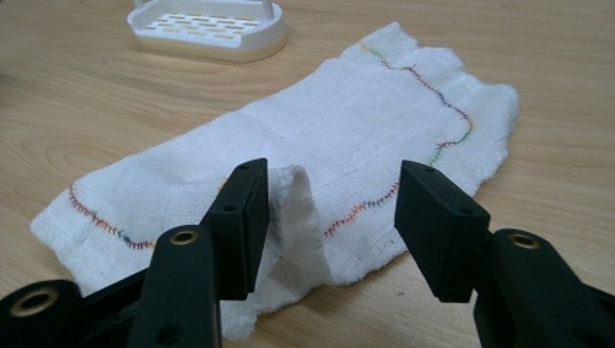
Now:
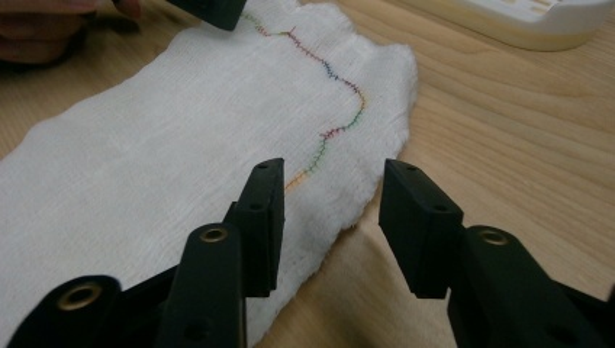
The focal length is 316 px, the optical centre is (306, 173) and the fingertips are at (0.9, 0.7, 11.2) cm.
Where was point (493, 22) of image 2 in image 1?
[223, 51]
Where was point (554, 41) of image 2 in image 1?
[258, 53]
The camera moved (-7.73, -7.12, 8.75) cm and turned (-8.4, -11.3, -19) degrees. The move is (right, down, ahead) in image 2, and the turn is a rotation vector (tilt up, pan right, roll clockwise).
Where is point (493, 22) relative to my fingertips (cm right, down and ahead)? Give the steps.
In image 1: (223, 51)
Lens distortion: small
Corrected for the turn = (223, 51) rotated by (8.4, 11.3, 19) degrees = (336, -14)
Parallax in x = 336 - 493 = -157 px
Pixels from centre = 336 - 306 = 30 px
Depth = (focal length × move right - pixels from centre × move ahead) / parallax = (316 × (-7.73) - 30 × 8.75) / (-157) = (-2442.68 - 262.5) / (-157) = -2705.18 / (-157) = 17.2 cm
Right of the camera = (x - centre x) × depth / focal length = (493 - 306) × 17.2 / 316 = 10.2 cm
Down from the camera = (y - centre y) × depth / focal length = (22 - 173) × 17.2 / 316 = -8.2 cm
Offset = (right, down, depth) - fingertips = (10.2, -8.2, 17.2) - (0.9, 0.7, 11.2) = (9.3, -8.9, 6.0) cm
Is that point where the fingertips would close? no
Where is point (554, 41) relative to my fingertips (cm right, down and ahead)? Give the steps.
In image 1: (258, 53)
Lens distortion: small
Corrected for the turn = (258, 53) rotated by (8.4, 11.3, 19) degrees = (371, -3)
Parallax in x = 371 - 554 = -183 px
Pixels from centre = 371 - 306 = 65 px
Depth = (focal length × move right - pixels from centre × move ahead) / parallax = (316 × (-7.73) - 65 × 8.75) / (-183) = (-2442.68 - 568.75) / (-183) = -3011.43 / (-183) = 16.5 cm
Right of the camera = (x - centre x) × depth / focal length = (554 - 306) × 16.5 / 316 = 12.9 cm
Down from the camera = (y - centre y) × depth / focal length = (41 - 173) × 16.5 / 316 = -6.9 cm
Offset = (right, down, depth) - fingertips = (12.9, -6.9, 16.5) - (0.9, 0.7, 11.2) = (12.0, -7.6, 5.3) cm
Is that point where the fingertips would close? no
